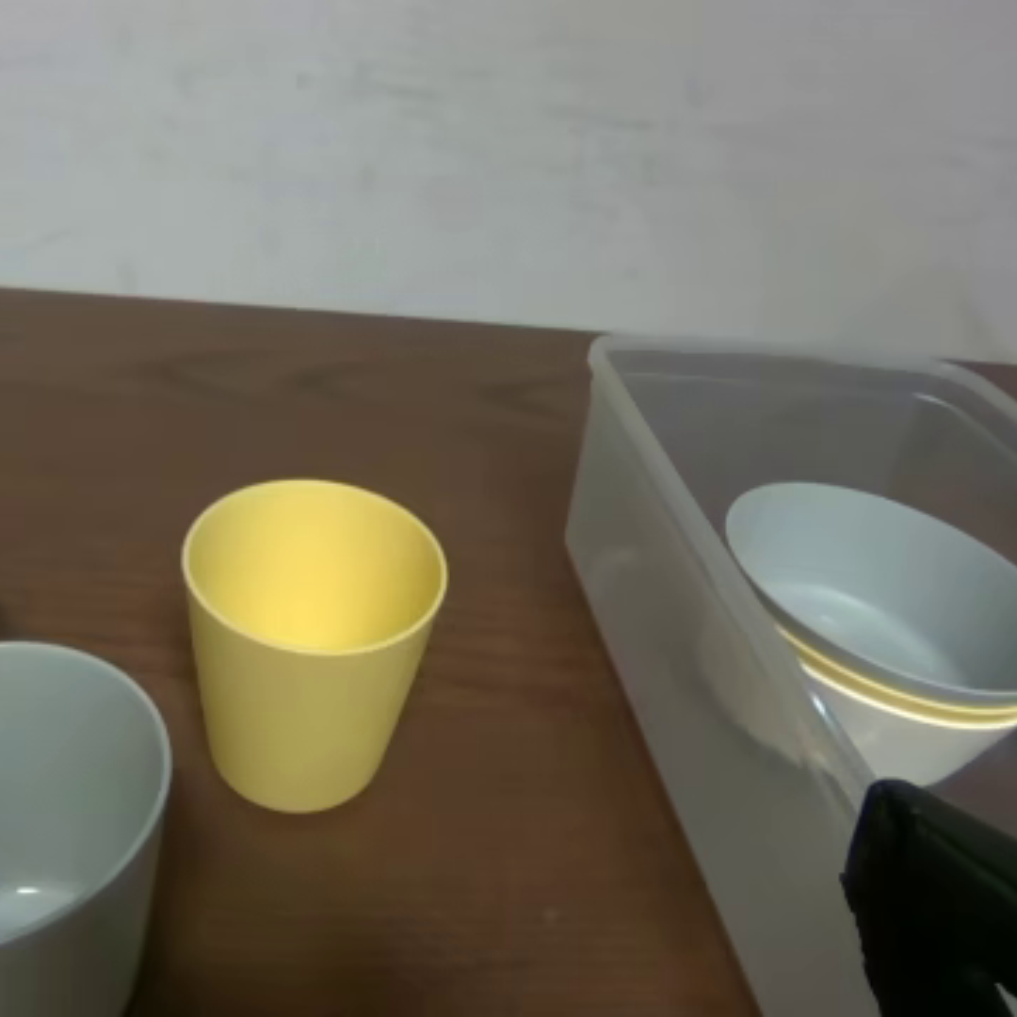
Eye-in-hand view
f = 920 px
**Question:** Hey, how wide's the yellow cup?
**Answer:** 2.5 in

